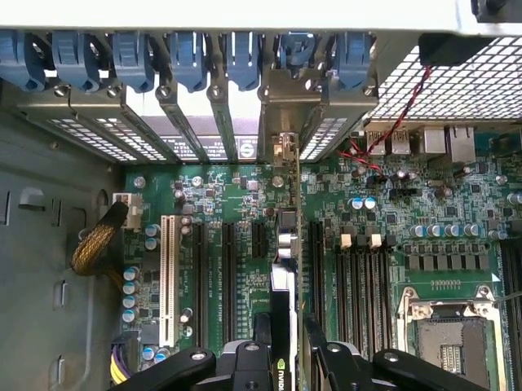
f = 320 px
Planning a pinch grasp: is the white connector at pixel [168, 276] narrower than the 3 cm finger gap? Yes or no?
Yes.
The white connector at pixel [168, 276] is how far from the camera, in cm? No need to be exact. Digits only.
22
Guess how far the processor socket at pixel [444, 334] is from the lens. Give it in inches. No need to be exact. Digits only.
9
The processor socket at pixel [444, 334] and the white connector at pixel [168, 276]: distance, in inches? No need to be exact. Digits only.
8
